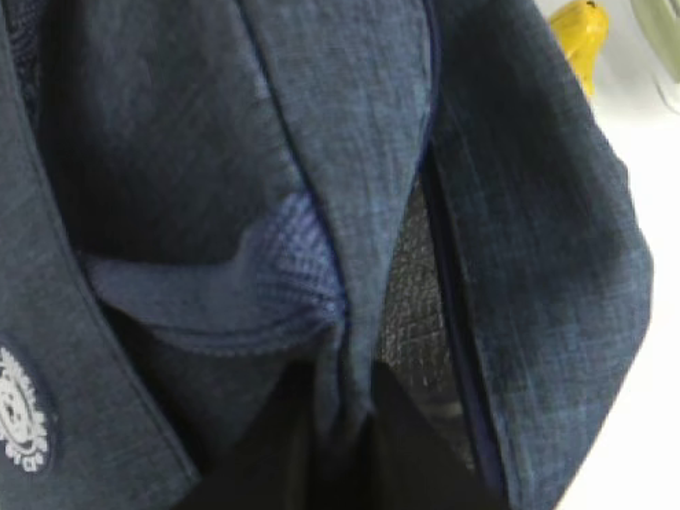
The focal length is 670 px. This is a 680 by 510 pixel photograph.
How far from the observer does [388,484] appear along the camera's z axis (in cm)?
8.0

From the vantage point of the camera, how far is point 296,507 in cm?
7.6

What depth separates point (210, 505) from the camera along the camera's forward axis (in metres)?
0.074

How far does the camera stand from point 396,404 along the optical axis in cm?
10.2

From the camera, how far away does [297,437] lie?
0.089 metres

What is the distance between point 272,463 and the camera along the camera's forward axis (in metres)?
0.083

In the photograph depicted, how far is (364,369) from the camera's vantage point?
0.323ft
